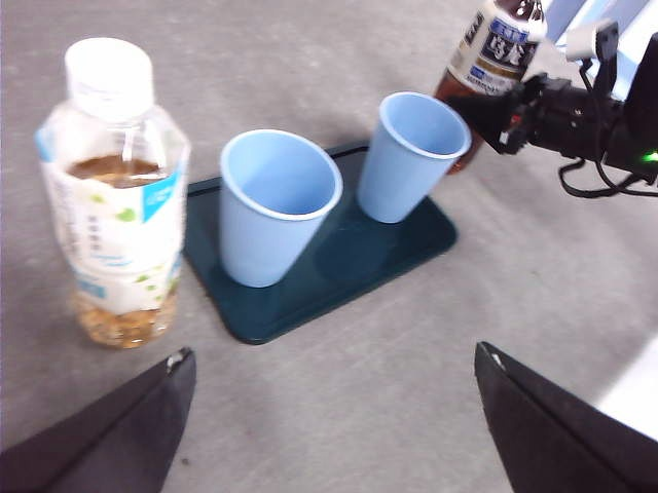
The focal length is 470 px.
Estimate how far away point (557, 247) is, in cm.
53.8
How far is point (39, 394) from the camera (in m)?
0.292
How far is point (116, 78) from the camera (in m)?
0.182
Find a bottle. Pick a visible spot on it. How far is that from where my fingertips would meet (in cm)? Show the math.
Where the fingertips would meet: at (340, 359), depth ≈ 12.3 cm
Bottle: at (113, 151), depth ≈ 20.2 cm
Ahead = object depth − fingertip depth = 20.2 − 12.3 = 7.9 cm
Right of the fingertips ≈ -9.7 cm
Down from the fingertips ≈ -7.1 cm
Straight-line distance = √(ahead² + right² + down²) = √(7.9² + (-9.7)² + (-7.1)²) = 14.4 cm
